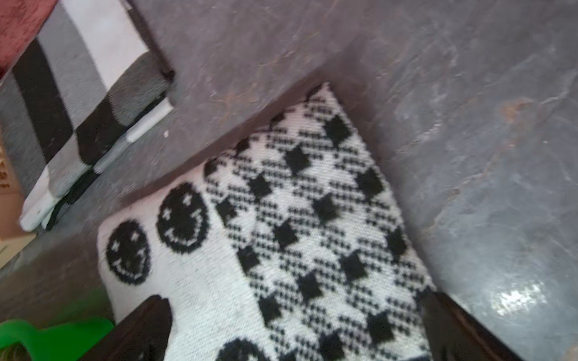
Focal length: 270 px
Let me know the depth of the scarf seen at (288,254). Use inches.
Around 9.3in.
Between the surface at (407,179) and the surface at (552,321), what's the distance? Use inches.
My estimate is 5.3in.
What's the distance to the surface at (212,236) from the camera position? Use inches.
Depth: 10.3in.
